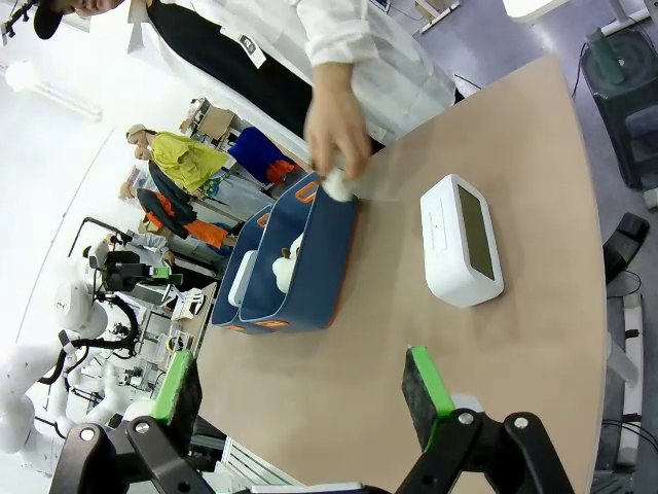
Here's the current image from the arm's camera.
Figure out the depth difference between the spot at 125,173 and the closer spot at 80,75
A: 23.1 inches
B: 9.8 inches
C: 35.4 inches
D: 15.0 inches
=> C
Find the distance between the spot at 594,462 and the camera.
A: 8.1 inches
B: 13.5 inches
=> A
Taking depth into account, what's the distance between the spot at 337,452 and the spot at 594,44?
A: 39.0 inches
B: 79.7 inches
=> A
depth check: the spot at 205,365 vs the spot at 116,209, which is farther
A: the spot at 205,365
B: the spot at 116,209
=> B
